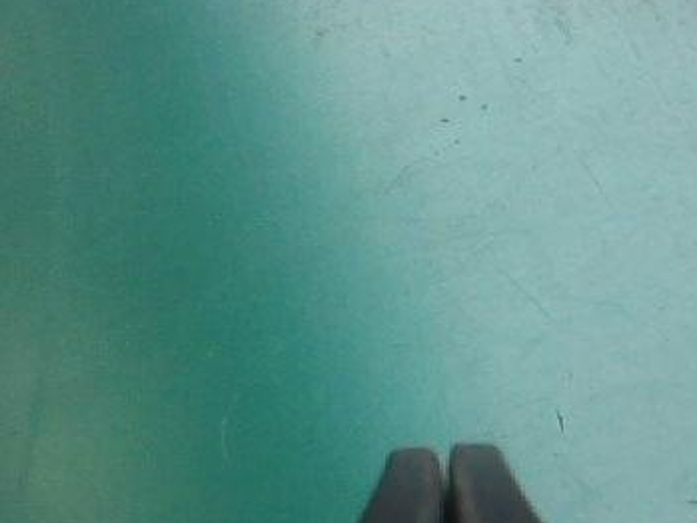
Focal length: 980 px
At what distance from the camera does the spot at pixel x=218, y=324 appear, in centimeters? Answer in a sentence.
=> The depth of the spot at pixel x=218, y=324 is 36.8 centimeters.
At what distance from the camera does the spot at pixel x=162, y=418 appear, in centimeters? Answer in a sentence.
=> The depth of the spot at pixel x=162, y=418 is 35.3 centimeters.
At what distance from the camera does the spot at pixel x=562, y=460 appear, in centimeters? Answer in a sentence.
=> The depth of the spot at pixel x=562, y=460 is 31.0 centimeters.
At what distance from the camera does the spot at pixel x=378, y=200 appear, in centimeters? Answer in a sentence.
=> The depth of the spot at pixel x=378, y=200 is 38.2 centimeters.
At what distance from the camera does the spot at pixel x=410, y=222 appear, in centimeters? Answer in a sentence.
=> The depth of the spot at pixel x=410, y=222 is 37.3 centimeters.
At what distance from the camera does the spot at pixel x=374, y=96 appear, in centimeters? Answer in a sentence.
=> The depth of the spot at pixel x=374, y=96 is 41.1 centimeters.
